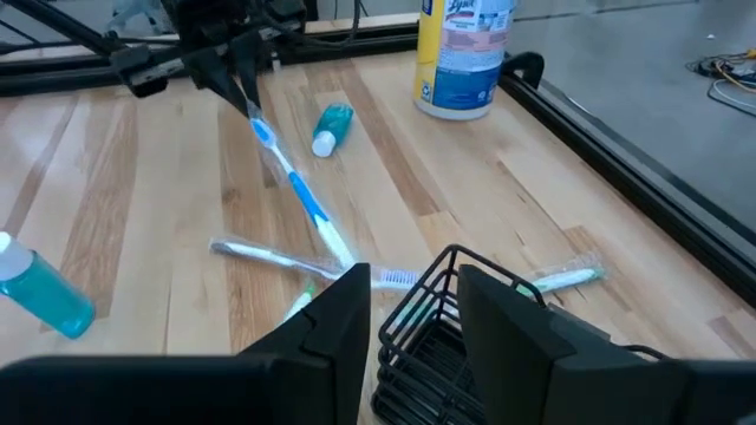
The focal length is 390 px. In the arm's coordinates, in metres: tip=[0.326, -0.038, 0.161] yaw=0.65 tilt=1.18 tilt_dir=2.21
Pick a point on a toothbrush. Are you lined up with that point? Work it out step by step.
Toothbrush: pixel (261, 128)
Spot straight below the gripper: below the image
Error right in the image ≈ -0.119 m
Error up in the image ≈ 0.253 m
Image right, in the arm's axes = (cos(yaw), sin(yaw)) = (cos(0.65), sin(0.65)) = (0.796, 0.605)
Image up, in the arm's axes = (-sin(yaw), cos(yaw)) = (-0.605, 0.796)
Move = error right × image right + error up × image up = -0.119 × (0.796, 0.605) + 0.253 × (-0.605, 0.796) = (-0.248, 0.129) m
New position = tip + move = (0.326, -0.038) + (-0.248, 0.129) = (0.078, 0.091) m
Distance to move = √((-0.248)² + 0.129²) = 0.280 m
Lined up (within 0.02 m)? 0.280 ≥ 0.02, so no
